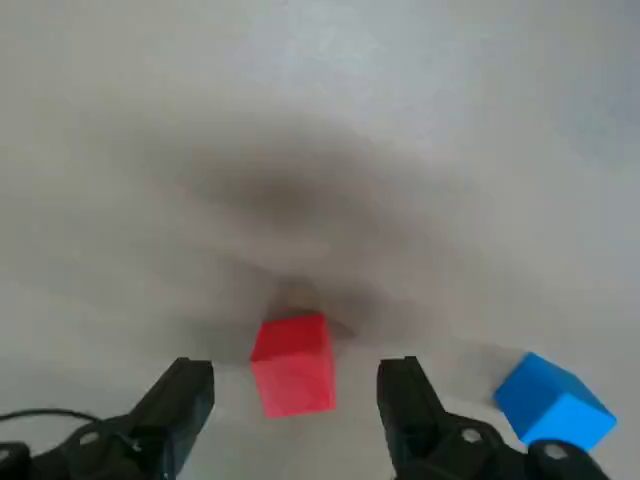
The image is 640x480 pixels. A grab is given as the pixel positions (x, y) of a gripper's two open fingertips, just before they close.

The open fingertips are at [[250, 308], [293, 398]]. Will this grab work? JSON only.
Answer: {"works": true}

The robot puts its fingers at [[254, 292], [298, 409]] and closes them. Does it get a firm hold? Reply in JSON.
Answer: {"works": true}

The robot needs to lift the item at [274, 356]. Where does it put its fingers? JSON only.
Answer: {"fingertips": [[246, 359], [350, 340]]}

